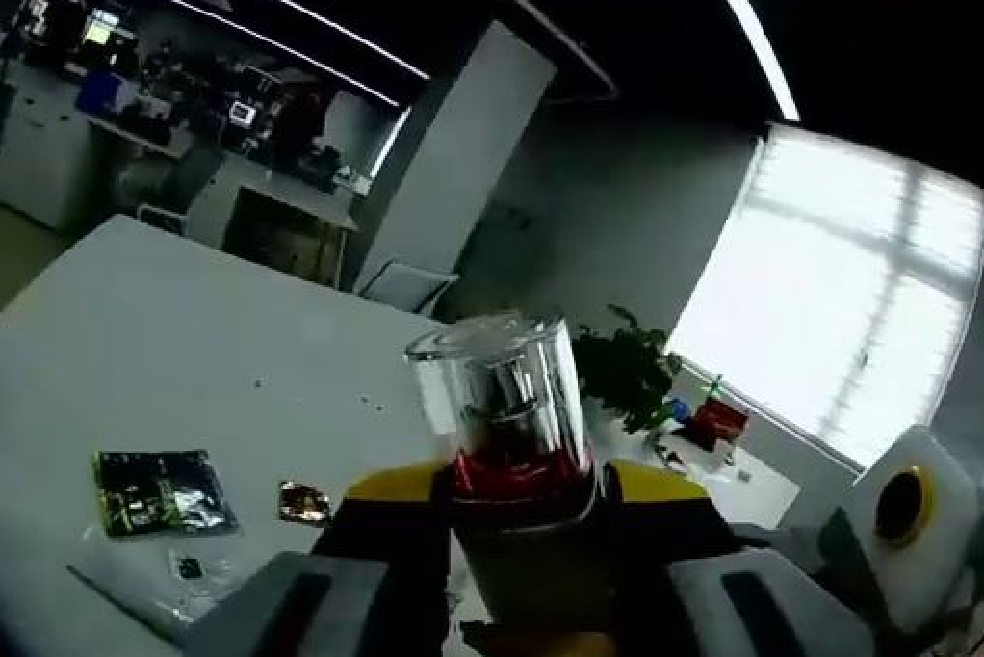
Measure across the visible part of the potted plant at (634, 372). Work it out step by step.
Physical span ≈ 30.9 cm
Edges: (580, 328), (667, 399)
Apparent span = √((667 − 580)² + (399 − 328)²) = 112 px
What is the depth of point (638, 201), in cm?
307.5
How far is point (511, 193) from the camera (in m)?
4.108
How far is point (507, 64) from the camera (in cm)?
287.8
